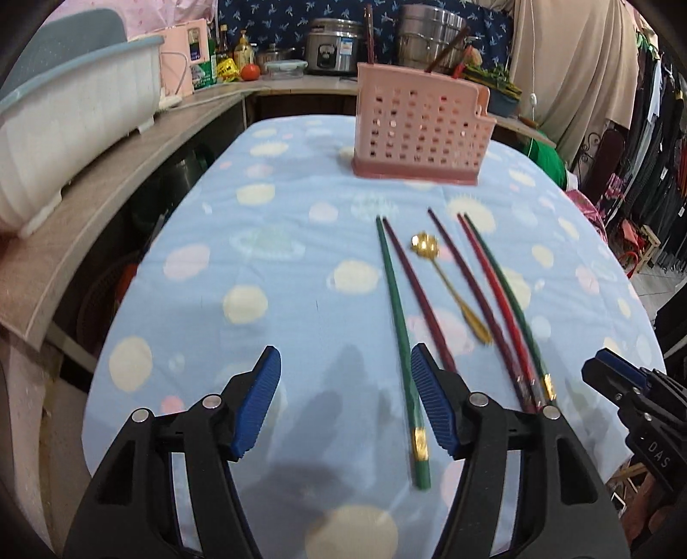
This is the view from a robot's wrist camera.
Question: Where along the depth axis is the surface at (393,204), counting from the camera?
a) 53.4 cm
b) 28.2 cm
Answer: b

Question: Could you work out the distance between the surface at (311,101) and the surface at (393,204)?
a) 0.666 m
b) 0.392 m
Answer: a

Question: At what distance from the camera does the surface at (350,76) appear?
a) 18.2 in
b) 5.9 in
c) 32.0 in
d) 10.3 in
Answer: c

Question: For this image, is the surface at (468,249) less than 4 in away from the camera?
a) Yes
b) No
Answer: b

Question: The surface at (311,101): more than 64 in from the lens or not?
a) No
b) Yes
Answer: a

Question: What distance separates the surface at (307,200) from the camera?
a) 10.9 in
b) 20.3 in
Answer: a

